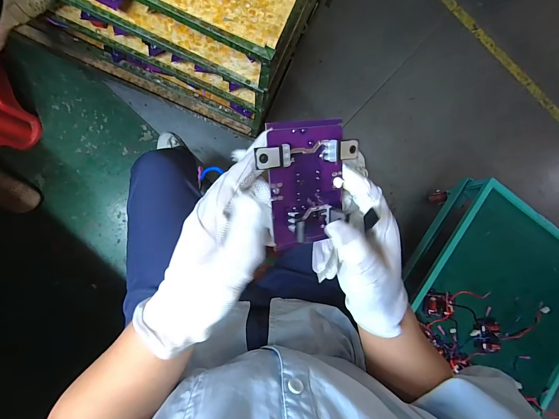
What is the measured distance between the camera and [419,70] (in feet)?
3.729

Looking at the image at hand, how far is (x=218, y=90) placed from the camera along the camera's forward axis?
2.315 ft

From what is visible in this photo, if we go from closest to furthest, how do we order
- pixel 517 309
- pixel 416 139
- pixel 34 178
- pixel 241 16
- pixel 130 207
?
pixel 241 16
pixel 130 207
pixel 517 309
pixel 34 178
pixel 416 139

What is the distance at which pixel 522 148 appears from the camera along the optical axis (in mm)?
1342

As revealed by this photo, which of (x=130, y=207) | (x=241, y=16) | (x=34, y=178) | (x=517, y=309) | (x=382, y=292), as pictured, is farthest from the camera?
(x=34, y=178)

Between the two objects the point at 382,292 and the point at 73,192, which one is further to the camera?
the point at 73,192

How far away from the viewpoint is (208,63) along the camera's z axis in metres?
0.586

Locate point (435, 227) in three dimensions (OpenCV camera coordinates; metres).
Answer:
(0.549, 0.064, 0.997)

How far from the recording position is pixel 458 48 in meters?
1.130

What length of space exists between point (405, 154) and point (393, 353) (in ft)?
3.263

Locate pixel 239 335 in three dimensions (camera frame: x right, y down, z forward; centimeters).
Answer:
(-5.0, 15.5, 34.9)

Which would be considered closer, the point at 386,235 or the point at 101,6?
the point at 386,235

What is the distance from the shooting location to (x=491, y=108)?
3.986 feet

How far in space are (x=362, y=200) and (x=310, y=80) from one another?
3.183 ft

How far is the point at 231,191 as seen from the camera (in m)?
0.195

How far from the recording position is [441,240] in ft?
3.072

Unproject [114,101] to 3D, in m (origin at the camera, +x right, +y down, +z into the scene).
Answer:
(-0.583, -0.382, 1.002)

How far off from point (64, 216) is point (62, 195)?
73 millimetres

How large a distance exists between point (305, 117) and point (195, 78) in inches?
19.54

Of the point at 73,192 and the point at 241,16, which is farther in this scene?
the point at 73,192

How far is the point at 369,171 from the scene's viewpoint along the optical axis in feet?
3.669

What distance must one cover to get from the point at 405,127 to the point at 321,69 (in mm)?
405

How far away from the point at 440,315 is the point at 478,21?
1.225m
